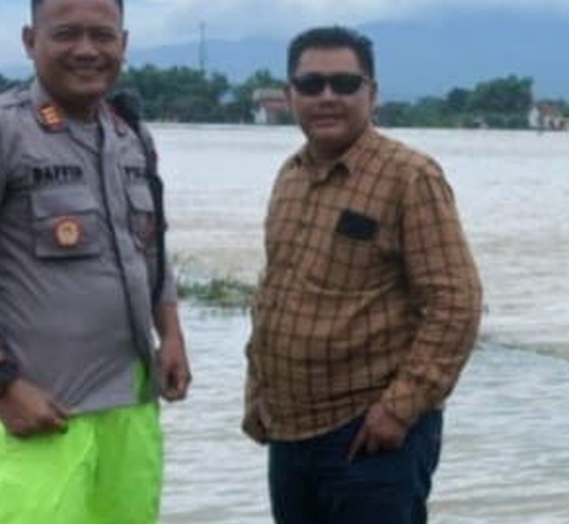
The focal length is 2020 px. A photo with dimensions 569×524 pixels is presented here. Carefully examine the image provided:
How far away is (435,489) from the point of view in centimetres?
858

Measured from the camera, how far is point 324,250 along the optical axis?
5140 millimetres

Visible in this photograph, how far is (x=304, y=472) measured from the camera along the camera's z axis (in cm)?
523

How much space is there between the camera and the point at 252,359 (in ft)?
17.6

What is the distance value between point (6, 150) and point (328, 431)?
42.2 inches

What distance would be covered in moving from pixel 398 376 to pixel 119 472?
0.75 meters

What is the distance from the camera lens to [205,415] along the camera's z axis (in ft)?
34.7

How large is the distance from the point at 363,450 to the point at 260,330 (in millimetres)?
442

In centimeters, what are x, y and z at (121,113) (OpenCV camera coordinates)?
(-43, -39, 530)

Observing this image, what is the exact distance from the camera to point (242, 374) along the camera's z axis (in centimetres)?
1219

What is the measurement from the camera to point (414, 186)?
5051 millimetres

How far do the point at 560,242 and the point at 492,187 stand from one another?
23657mm

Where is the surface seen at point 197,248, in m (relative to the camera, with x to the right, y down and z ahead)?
(-1.07, -0.17, 25.06)

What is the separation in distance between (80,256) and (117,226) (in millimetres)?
131

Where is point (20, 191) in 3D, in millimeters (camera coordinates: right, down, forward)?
(-643, -171, 4938)

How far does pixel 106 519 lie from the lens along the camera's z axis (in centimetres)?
519

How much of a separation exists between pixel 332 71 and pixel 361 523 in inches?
45.3

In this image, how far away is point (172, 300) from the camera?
211 inches
